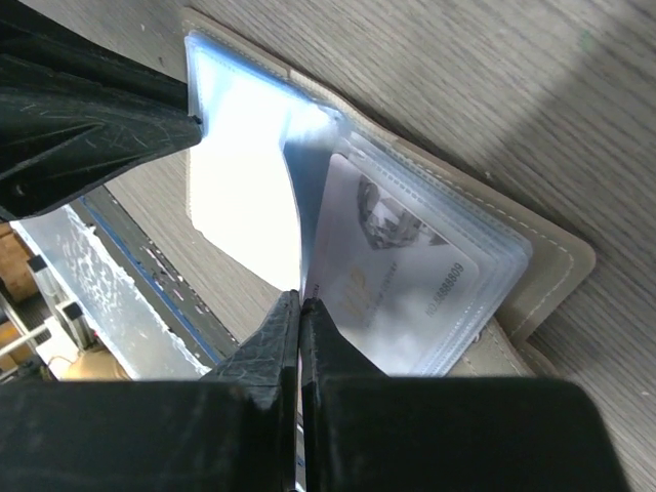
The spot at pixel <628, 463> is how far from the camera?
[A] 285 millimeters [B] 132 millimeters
[B] 132 millimeters
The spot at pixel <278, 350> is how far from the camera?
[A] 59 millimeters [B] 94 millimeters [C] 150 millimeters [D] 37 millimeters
[B] 94 millimeters
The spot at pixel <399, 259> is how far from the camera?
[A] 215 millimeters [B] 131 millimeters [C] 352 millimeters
[B] 131 millimeters
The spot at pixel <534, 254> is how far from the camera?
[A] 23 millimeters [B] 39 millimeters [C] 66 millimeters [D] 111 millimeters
[D] 111 millimeters
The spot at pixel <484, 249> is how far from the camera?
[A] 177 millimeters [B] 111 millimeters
[B] 111 millimeters
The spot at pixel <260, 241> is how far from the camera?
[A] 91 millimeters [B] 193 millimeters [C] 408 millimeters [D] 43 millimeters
[B] 193 millimeters
